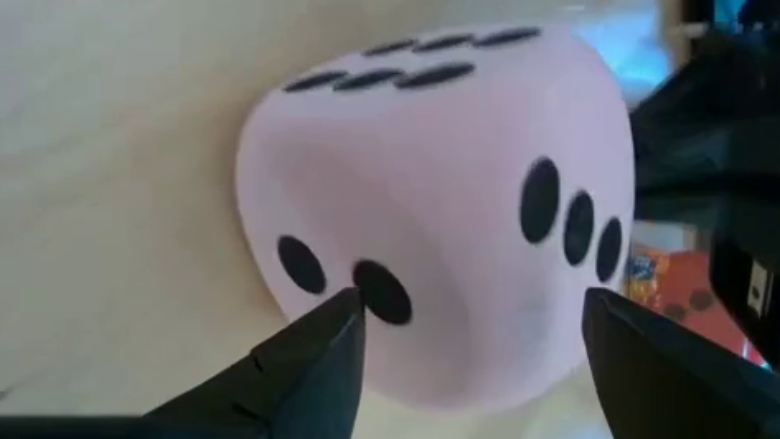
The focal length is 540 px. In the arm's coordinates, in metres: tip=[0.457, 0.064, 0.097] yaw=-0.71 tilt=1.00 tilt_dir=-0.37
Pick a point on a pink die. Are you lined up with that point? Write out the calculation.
Pink die: pixel (436, 174)
Going straight down, the gripper lands at: (470, 311)
Gap right in the image ≈ -0.013 m
Gap up in the image ≈ 0.028 m
Image right, in the arm's axes = (cos(yaw), sin(yaw)) = (cos(-0.71), sin(-0.71)) = (0.758, -0.652)
Image up, in the arm's axes = (-sin(yaw), cos(yaw)) = (0.652, 0.758)
Move = gap right × image right + gap up × image up = -0.013 × (0.758, -0.652) + 0.028 × (0.652, 0.758) = (0.008, 0.030) m
Goal = tip + move = (0.457, 0.064) + (0.008, 0.030) = (0.465, 0.094) m
Distance to move = √(0.008² + 0.030²) = 0.031 m
Lined up (within 0.02 m)? 0.031 ≥ 0.02, so no
